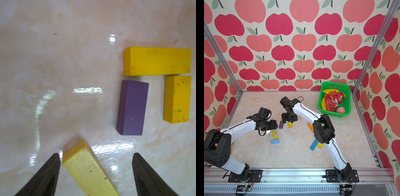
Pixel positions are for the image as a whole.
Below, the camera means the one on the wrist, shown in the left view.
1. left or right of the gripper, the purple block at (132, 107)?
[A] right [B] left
[A] right
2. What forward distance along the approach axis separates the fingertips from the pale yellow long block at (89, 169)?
1.0 cm
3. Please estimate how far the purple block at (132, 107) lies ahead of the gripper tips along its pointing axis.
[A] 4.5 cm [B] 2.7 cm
[A] 4.5 cm
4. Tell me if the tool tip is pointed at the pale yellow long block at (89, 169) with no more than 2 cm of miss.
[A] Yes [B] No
[B] No
